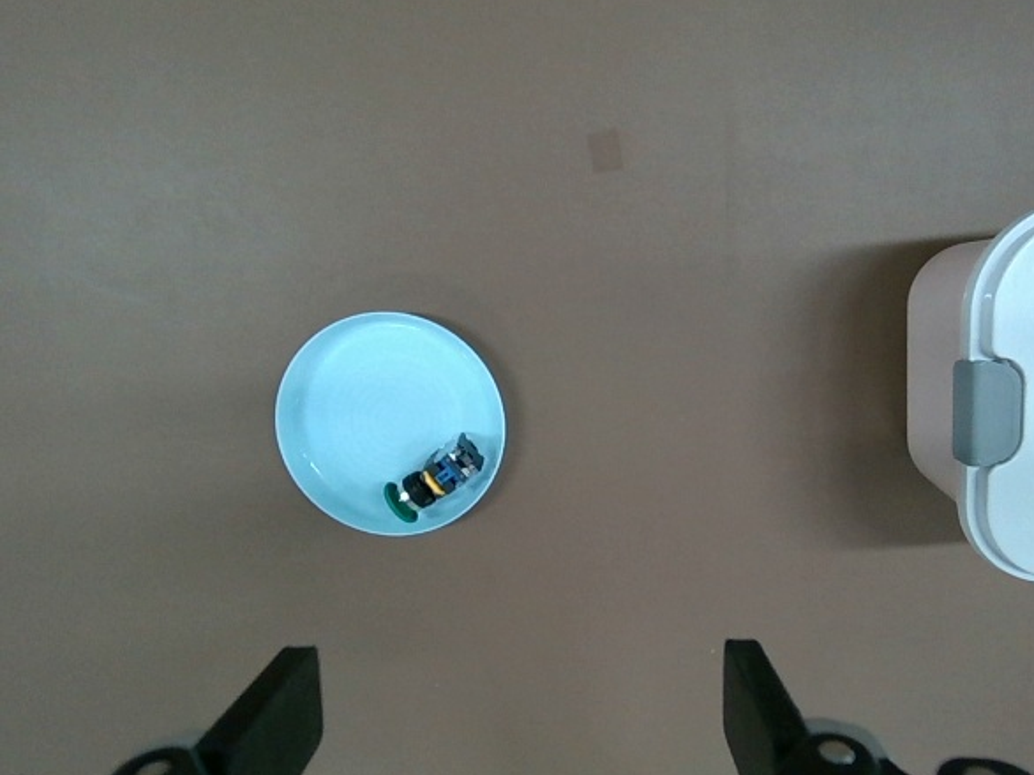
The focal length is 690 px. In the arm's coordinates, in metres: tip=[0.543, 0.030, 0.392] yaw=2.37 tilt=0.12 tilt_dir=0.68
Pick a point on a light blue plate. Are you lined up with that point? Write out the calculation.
Light blue plate: at (382, 389)
Going straight down, the gripper lands at: (564, 370)
Gap right in the picture ≈ -0.149 m
Gap up in the picture ≈ -0.011 m
Picture right, in the arm's axes = (cos(yaw), sin(yaw)) = (cos(2.37), sin(2.37)) = (-0.717, 0.697)
Picture up, in the arm's axes = (-sin(yaw), cos(yaw)) = (-0.697, -0.717)
Move = gap right * picture right + gap up * picture up = -0.149 * (-0.717, 0.697) + (-0.011) * (-0.697, -0.717) = (0.114, -0.096) m
New position = tip + move = (0.543, 0.030) + (0.114, -0.096) = (0.657, -0.066) m
Distance to move = sqrt(0.114^2 + (-0.096)^2) = 0.149 m
Lined up (within 0.02 m)? 0.149 >= 0.02, so no
